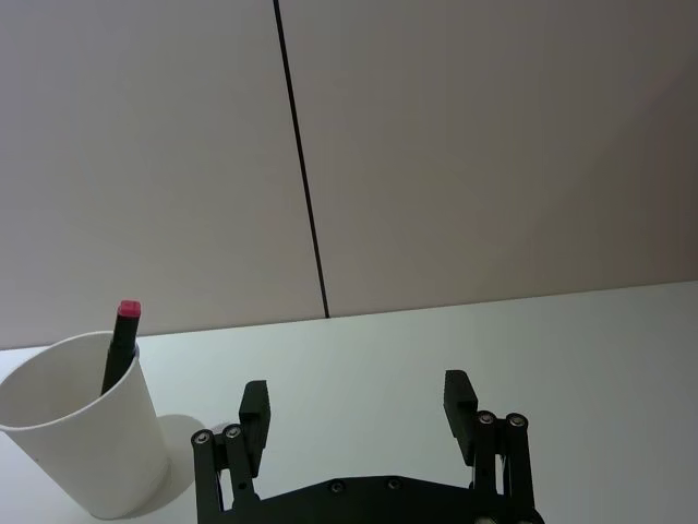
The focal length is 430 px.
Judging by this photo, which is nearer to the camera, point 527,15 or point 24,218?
point 527,15

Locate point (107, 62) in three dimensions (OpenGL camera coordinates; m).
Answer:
(-0.201, 0.167, -0.357)

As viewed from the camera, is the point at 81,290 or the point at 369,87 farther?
the point at 81,290

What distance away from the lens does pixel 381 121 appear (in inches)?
15.22

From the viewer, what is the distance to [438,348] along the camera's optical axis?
434mm

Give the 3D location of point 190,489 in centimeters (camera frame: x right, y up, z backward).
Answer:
(-12.1, -17.5, -32.8)

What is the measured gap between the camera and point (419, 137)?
0.394 meters

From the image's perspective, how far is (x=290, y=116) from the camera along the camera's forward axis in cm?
38.3

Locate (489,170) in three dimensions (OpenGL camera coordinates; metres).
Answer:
(0.137, 0.088, -0.412)

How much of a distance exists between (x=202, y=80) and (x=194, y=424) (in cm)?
30.1

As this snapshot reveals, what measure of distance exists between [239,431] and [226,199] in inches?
12.23

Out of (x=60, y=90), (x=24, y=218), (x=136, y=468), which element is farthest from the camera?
(x=24, y=218)

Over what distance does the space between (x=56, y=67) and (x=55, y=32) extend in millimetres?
27

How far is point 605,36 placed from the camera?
0.355 meters

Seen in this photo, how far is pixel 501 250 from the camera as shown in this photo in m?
0.456

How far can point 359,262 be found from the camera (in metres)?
0.460

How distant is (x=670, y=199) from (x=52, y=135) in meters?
0.597

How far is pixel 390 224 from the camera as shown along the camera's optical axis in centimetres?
43.8

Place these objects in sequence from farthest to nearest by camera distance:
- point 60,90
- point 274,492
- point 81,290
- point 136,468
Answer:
point 81,290 > point 60,90 > point 274,492 > point 136,468

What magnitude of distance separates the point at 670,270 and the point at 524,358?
0.218 m

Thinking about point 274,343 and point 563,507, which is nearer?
point 563,507

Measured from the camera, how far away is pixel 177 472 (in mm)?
339

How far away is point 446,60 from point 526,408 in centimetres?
30.4
